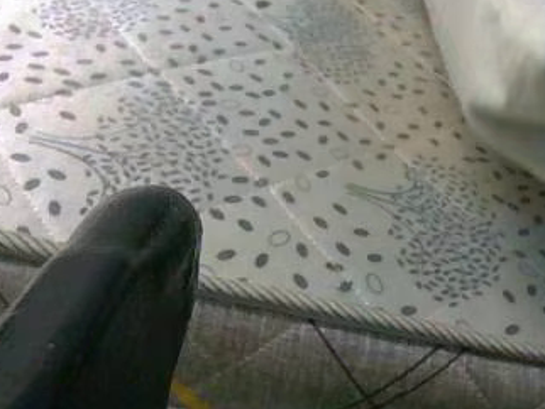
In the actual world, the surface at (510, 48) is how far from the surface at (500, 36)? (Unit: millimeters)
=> Estimated: 13 mm.
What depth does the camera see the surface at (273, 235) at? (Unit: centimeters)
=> 34.1 cm from the camera.
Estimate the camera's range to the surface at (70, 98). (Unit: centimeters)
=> It's 38.3 cm away.
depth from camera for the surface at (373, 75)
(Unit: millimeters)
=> It's 461 mm away.
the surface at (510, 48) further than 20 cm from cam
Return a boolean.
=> True
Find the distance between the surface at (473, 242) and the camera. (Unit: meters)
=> It's roughly 0.367 m from the lens.
